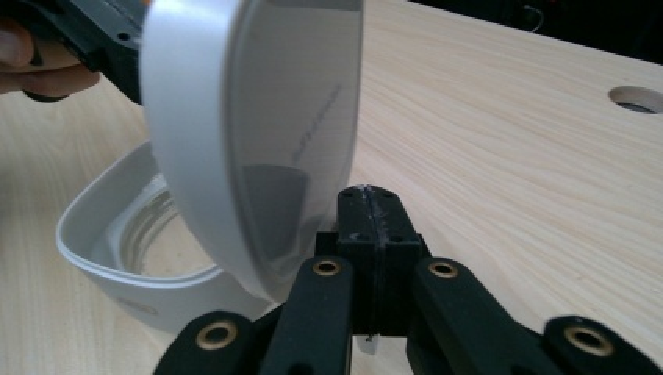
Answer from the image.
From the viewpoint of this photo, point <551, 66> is 37.2 cm away.
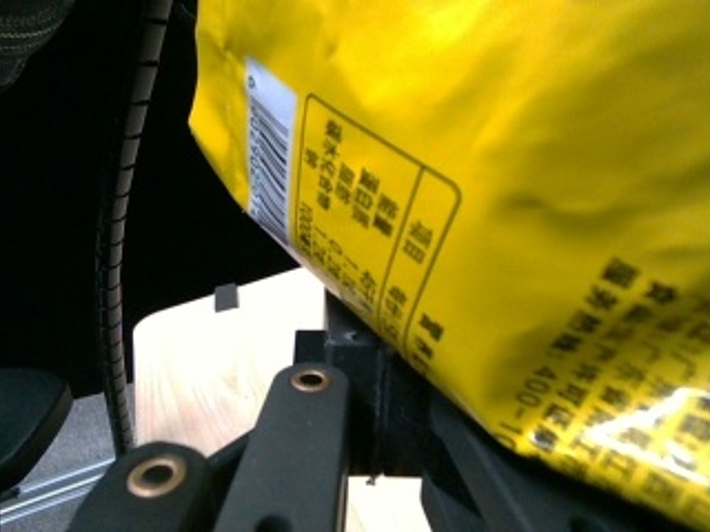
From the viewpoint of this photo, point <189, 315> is 42.6 cm away.
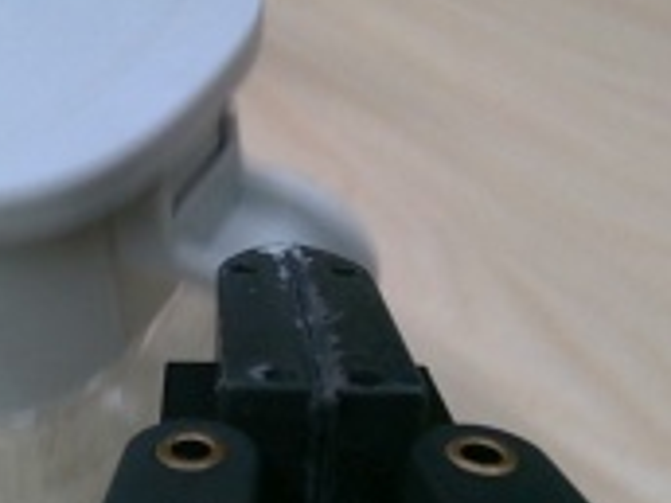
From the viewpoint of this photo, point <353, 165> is 27.6 cm away.
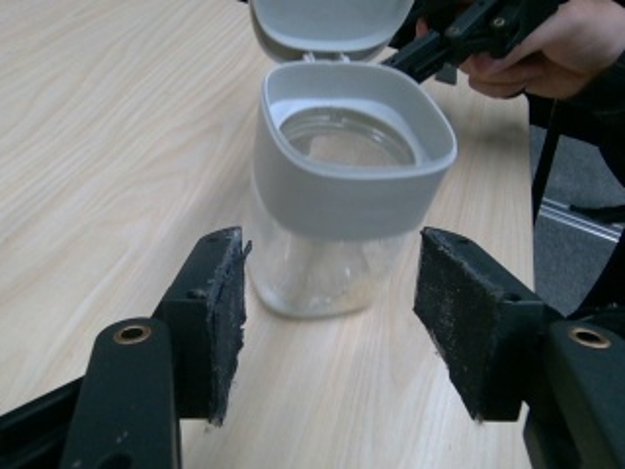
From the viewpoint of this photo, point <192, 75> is 35.2 cm away.
